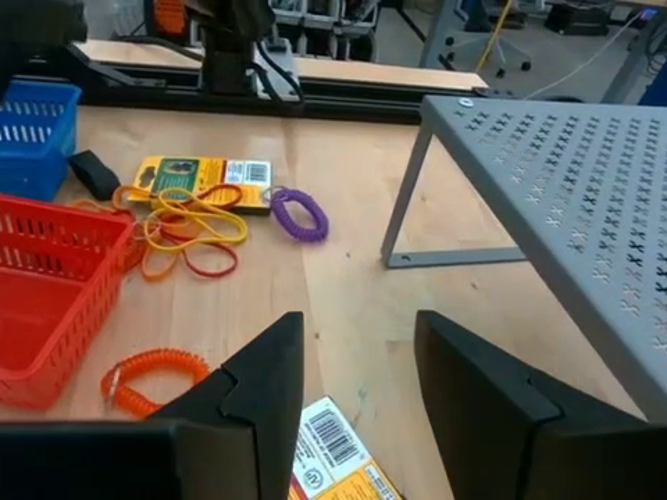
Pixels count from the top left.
[INFO] distance from the orange coil @ (153, 375) to pixel (480, 236): 0.291 meters
[INFO] distance from pixel (152, 386) to pixel (456, 61): 3.280 meters
[INFO] distance from pixel (124, 322) to pixel (552, 121): 0.292 meters
[INFO] distance from pixel (32, 64) to pixel (202, 260): 0.334 meters
